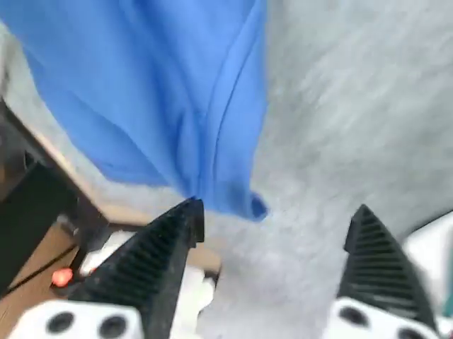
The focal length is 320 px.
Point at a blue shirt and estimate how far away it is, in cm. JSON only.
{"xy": [156, 85], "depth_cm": 17.4}
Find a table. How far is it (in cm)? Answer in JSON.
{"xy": [340, 106], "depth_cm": 17.9}
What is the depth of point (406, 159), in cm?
19.5
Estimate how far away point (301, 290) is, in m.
0.28
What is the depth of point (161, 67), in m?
0.17
